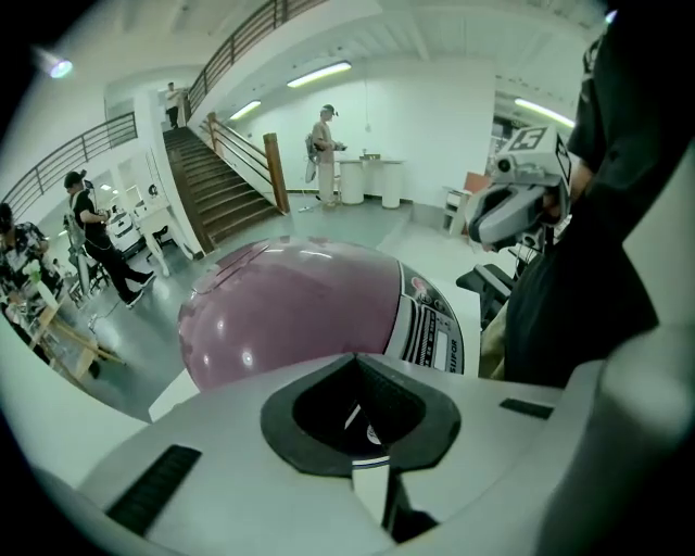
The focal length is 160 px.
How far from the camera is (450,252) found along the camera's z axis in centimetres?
194.5

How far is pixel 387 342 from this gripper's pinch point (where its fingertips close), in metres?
0.029

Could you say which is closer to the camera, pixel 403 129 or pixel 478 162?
pixel 478 162

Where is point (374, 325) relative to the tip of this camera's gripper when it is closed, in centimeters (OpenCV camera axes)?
(1.1, -1.2, 2.3)

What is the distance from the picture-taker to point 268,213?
2.415 metres

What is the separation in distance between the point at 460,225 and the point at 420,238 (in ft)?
2.408

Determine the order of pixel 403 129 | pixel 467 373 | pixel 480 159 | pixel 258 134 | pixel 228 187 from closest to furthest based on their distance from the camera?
pixel 467 373 < pixel 480 159 < pixel 403 129 < pixel 228 187 < pixel 258 134

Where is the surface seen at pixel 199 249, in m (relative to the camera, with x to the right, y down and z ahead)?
(-1.841, -0.325, 1.550)

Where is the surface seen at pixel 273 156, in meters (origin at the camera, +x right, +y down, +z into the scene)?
(-1.146, -1.753, 1.957)

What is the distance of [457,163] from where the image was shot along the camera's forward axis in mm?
1906

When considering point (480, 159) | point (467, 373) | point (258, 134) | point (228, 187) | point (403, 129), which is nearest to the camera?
point (467, 373)

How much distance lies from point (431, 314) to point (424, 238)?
2.341 m

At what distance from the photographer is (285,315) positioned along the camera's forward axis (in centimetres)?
12.0

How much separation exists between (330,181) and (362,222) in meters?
1.006

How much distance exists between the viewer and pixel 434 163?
2.077 metres

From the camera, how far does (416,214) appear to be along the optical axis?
2633 mm

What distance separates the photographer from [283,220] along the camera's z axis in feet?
7.474

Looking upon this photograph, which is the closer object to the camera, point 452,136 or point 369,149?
point 452,136

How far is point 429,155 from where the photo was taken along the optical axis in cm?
204.6

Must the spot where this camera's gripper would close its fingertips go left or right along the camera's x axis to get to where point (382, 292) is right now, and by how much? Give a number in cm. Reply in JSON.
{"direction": "right", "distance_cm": 2.2}

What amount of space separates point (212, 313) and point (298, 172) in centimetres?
417.8

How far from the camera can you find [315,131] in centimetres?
189.4

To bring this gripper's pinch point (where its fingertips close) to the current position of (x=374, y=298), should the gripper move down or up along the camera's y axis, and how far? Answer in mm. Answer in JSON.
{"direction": "up", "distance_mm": 33}

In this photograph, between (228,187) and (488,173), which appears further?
(228,187)

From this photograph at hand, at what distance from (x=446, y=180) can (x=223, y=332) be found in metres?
3.015

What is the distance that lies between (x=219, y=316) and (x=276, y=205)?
2.906 m

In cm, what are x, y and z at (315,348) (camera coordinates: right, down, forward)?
(-2.6, 5.2, 11.1)
